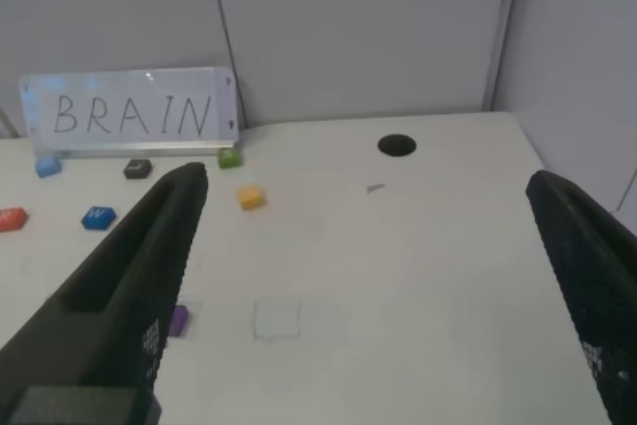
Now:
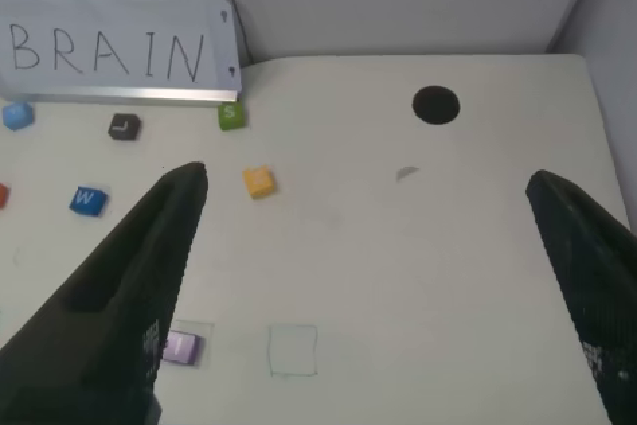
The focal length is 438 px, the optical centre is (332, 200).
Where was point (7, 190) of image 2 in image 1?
[27, 215]
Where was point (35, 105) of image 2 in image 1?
[65, 161]
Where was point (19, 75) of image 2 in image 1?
[57, 137]
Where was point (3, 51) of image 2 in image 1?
[48, 118]
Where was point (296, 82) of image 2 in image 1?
[283, 137]
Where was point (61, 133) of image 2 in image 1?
[82, 177]
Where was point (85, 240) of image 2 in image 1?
[91, 247]
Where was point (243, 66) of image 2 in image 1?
[241, 127]
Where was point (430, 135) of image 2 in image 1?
[394, 164]
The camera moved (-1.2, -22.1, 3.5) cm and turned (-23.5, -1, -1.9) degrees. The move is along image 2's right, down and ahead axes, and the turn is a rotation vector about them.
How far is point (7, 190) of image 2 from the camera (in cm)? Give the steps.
In image 1: (27, 215)
Lens distortion: small
With the camera's turn undone = (27, 215) rotated by (23.5, 1, 1.9) degrees = (18, 17)
Parallax in y = 17 - 190 = -173 px
Pixels from centre = 17 - 200 = -183 px
Depth = (focal length * move down - pixels from centre * move ahead) / parallax = (438 * (-22.1) - (-183) * 3.5) / (-173) = (-9679.8 - (-640.5)) / (-173) = -9039.3 / (-173) = 52.3 cm
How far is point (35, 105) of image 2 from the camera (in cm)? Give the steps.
In image 1: (65, 161)
Lens distortion: small
With the camera's turn undone = (65, 161) rotated by (23.5, 1, 1.9) degrees = (44, -48)
Parallax in y = -48 - 105 = -153 px
Pixels from centre = -48 - 200 = -248 px
Depth = (focal length * move down - pixels from centre * move ahead) / parallax = (438 * (-22.1) - (-248) * 3.5) / (-153) = (-9679.8 - (-868)) / (-153) = -8811.8 / (-153) = 57.6 cm
